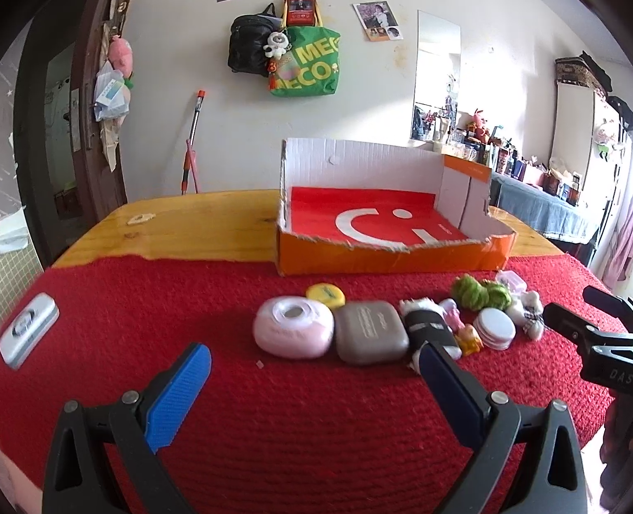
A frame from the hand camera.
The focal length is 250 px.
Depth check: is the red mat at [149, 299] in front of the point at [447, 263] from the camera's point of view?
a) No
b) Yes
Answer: b) Yes
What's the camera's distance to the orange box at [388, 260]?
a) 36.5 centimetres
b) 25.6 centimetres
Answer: b) 25.6 centimetres
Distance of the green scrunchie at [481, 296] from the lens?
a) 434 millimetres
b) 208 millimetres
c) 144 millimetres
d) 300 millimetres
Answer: b) 208 millimetres
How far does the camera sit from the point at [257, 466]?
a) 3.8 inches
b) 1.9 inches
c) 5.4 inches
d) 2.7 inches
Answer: a) 3.8 inches
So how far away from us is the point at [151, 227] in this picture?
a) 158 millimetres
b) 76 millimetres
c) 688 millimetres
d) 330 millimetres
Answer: d) 330 millimetres
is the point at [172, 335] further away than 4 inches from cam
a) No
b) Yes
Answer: b) Yes
